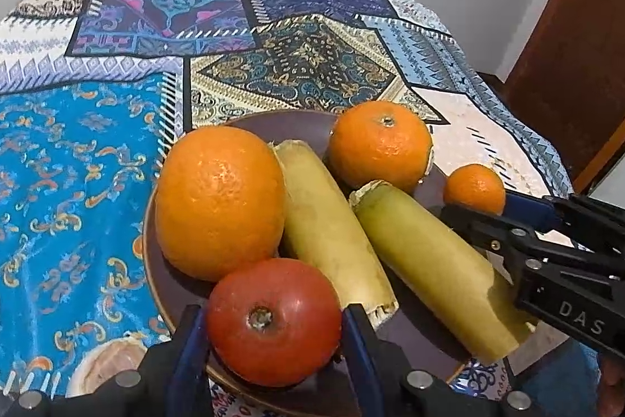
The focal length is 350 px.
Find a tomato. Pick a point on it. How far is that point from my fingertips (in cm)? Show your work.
Where the fingertips would meet: at (276, 316), depth ≈ 13.1 cm
Tomato: at (275, 313), depth ≈ 10.8 cm
Forward = object depth − fingertip depth = 10.8 − 13.1 = -2.3 cm
Right of the fingertips ≈ 0.0 cm
Down from the fingertips ≈ -0.7 cm
Total distance = √(forward² + right² + down²) = √((-2.3)² + 0.0² + (-0.7)²) = 2.4 cm
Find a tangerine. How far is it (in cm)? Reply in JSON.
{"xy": [221, 191], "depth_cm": 12.2}
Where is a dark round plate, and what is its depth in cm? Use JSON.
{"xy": [325, 397], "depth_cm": 13.1}
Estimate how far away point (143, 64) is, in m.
0.282
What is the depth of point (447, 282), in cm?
13.9
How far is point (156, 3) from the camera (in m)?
0.333
